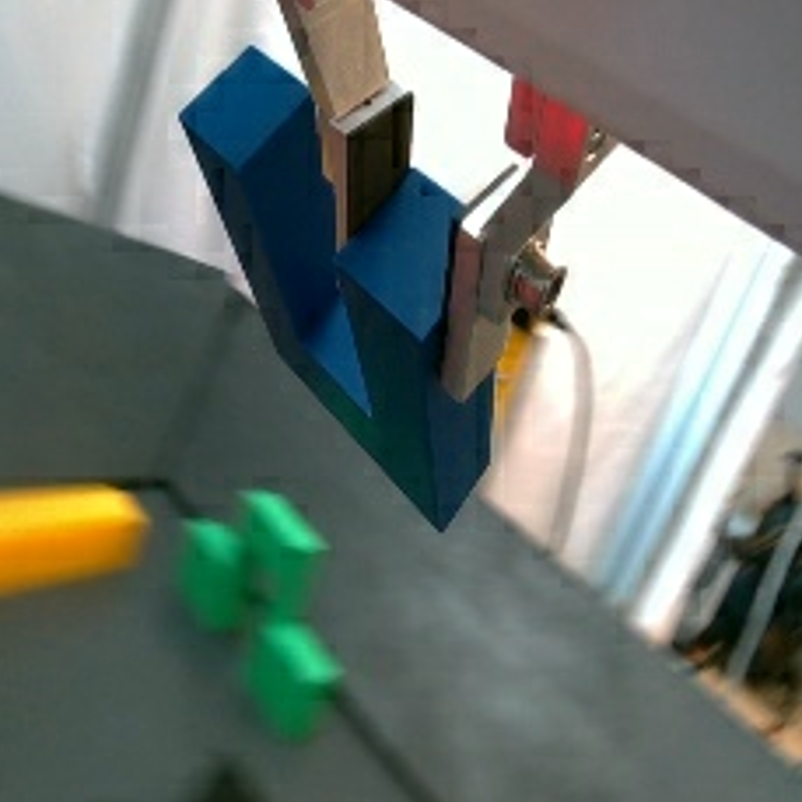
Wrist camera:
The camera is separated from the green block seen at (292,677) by 41.2 cm.
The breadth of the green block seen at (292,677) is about 6.7 cm.
